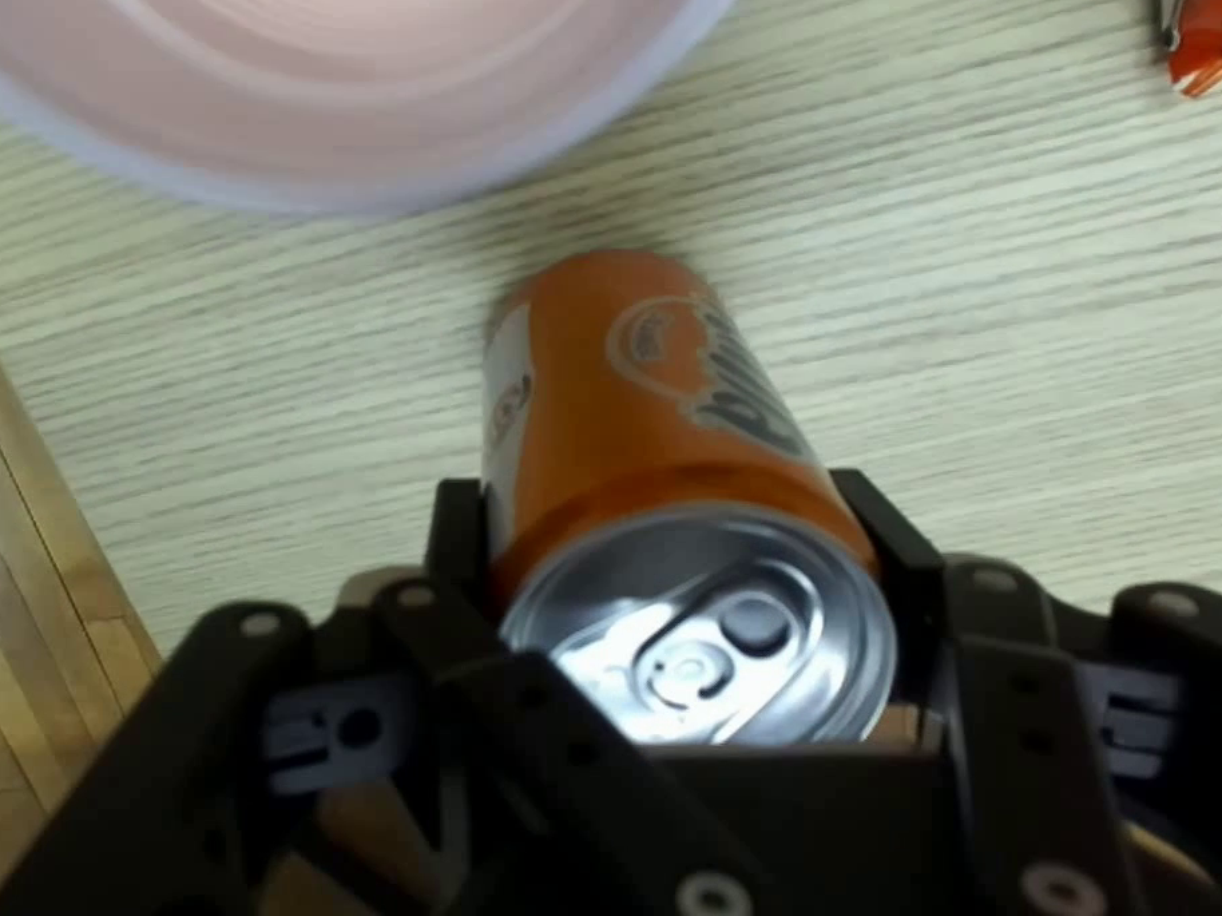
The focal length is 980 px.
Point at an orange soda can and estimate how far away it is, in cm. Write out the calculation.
Location: (634, 380)
Edge pixels: (487, 518), (833, 485)
Size in the image = √((833 − 487)² + (518 − 485)²) = 348 px
Physical size ≈ 4.7 cm
Depth = focal length × physical size / size in the image = 980 × 4.7 / 348 = 13.2 cm
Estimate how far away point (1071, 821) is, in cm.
7.7
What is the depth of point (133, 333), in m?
0.230
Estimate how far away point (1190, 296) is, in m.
0.208
